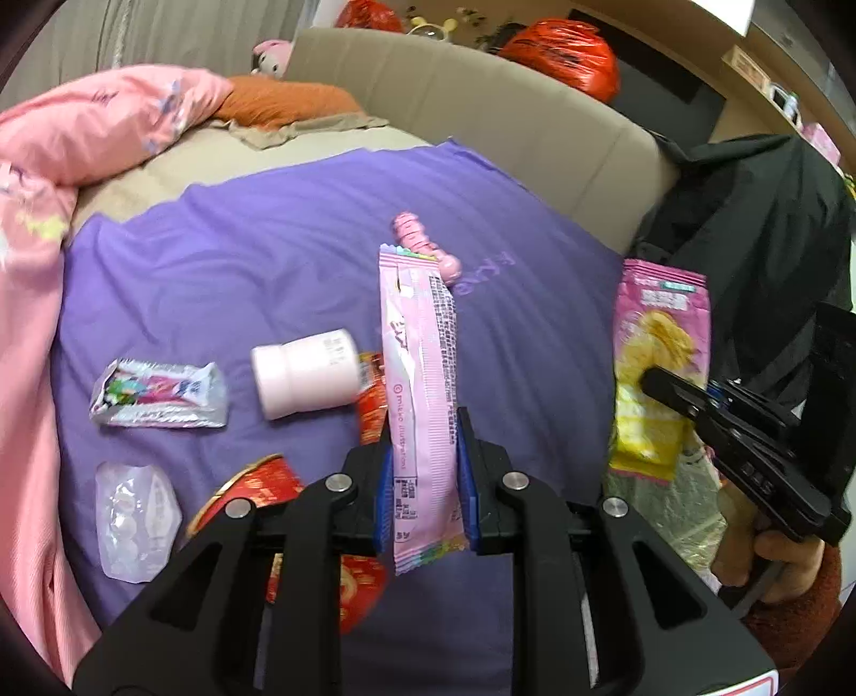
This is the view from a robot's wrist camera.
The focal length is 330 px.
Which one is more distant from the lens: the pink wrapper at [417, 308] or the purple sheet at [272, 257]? The purple sheet
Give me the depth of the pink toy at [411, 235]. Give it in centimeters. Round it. Approx. 38 centimeters
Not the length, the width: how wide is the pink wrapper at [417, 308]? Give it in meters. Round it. Approx. 0.02 meters
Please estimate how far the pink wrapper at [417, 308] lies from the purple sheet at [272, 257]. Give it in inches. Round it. Approx. 10 inches
